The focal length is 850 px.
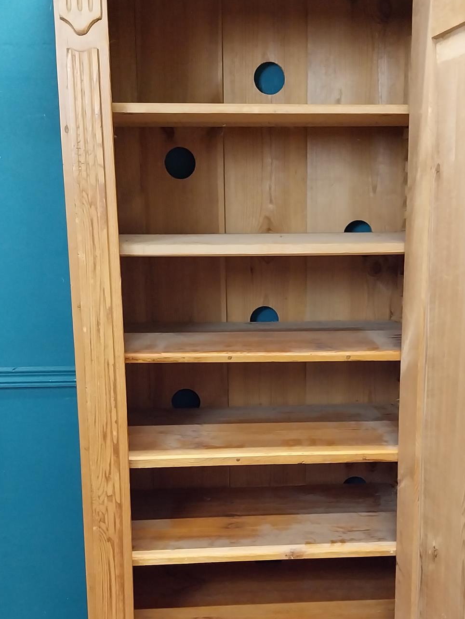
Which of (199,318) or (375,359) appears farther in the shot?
(199,318)

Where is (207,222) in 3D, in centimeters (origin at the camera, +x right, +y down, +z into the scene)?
(-6, -22, 219)

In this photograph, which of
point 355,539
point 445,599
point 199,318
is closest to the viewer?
point 445,599

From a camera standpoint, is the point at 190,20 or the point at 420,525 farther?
the point at 190,20

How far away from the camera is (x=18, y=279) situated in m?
2.24

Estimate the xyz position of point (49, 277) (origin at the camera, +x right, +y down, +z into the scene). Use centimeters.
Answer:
(-47, -8, 224)

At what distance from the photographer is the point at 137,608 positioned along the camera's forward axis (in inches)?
80.1

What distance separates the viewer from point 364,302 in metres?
2.23

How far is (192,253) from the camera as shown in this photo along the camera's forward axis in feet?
5.73

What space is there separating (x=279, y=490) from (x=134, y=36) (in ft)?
3.94

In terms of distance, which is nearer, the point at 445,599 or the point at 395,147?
the point at 445,599

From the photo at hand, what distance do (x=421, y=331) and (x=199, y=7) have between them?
99 cm

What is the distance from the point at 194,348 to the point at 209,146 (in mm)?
598

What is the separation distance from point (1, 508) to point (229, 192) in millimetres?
1049

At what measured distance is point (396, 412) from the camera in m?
2.14

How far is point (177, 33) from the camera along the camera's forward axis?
7.00 ft

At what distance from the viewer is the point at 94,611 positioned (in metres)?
1.80

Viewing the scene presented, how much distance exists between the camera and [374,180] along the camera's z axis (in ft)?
7.18

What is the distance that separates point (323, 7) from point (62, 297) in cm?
97

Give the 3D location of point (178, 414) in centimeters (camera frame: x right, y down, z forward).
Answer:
(-14, 27, 216)

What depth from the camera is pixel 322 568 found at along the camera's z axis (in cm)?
223

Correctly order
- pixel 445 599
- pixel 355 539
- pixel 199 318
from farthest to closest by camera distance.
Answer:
pixel 199 318
pixel 355 539
pixel 445 599

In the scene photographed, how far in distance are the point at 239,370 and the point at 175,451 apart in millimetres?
484
